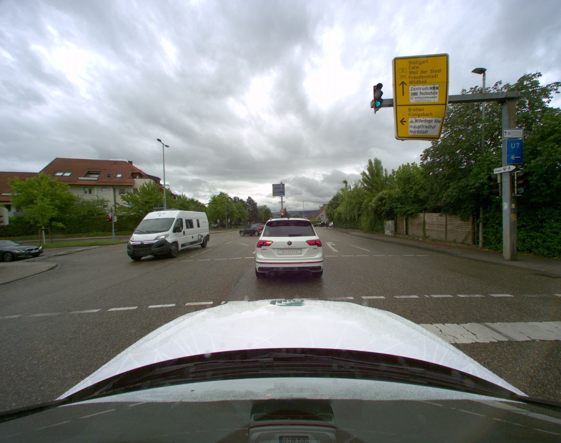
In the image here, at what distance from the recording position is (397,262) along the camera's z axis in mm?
7630

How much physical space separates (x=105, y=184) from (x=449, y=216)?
4839 cm

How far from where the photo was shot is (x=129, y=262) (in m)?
9.64

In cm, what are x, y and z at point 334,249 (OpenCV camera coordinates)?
(272, 156, 1137)

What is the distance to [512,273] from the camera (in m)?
6.11

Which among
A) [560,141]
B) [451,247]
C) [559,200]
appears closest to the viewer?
[560,141]

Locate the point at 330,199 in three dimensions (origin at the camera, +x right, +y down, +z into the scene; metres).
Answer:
(10.35, -4.64, 47.18)

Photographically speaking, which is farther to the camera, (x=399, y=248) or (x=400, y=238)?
(x=400, y=238)

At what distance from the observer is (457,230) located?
12421 mm

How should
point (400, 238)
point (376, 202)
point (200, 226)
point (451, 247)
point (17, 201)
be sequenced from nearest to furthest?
point (451, 247)
point (200, 226)
point (400, 238)
point (376, 202)
point (17, 201)

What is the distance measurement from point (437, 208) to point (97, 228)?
142 feet

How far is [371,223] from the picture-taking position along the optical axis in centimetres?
2282

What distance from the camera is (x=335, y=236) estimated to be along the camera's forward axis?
20.8 metres

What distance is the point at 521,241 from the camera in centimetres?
877

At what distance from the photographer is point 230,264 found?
7.65m

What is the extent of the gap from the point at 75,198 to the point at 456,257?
46.2 metres

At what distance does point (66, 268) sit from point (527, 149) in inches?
744

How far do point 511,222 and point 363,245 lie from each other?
6.45 meters

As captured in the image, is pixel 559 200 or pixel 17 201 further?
pixel 17 201

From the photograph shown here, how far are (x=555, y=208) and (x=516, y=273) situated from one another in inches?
163

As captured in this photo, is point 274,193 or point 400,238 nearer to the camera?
point 400,238

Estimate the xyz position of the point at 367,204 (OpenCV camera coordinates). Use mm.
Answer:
(8845, -1693, 22355)

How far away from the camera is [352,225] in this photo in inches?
1434
